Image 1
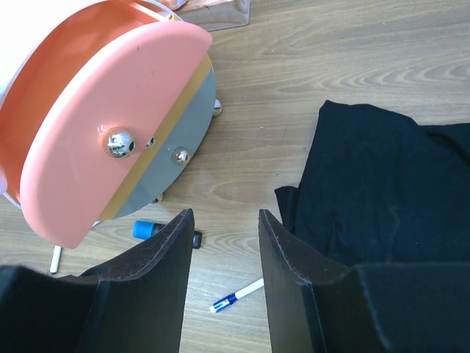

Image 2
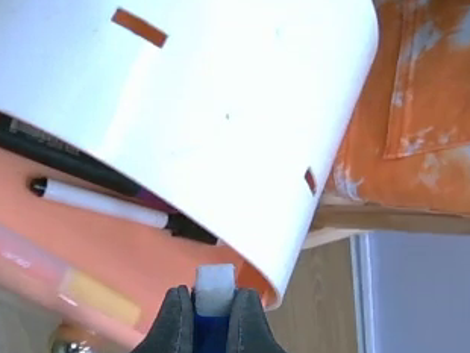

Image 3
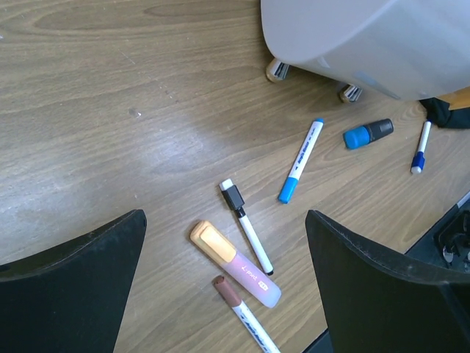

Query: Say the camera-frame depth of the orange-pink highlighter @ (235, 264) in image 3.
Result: 0.28 metres
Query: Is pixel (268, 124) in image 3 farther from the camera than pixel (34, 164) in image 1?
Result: yes
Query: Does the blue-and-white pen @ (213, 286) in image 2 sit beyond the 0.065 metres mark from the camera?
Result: yes
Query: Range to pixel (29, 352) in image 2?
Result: 0.45 metres
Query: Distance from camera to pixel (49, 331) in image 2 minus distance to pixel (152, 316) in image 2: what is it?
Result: 0.15 metres
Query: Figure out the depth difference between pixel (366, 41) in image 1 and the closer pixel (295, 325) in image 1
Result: 0.30 metres
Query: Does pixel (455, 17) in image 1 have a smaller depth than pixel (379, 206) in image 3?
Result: yes
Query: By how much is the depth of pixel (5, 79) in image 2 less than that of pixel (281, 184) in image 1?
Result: 0.15 metres
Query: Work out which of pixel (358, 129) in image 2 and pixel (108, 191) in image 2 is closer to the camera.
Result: pixel (108, 191) in image 2
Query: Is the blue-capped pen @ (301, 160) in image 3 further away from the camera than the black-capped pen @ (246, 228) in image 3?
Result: yes
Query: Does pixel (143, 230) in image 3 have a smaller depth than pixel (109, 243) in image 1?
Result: yes
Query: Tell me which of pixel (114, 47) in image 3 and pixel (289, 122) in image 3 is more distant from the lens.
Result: pixel (289, 122) in image 3
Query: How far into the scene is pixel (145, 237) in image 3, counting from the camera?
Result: 0.25 metres
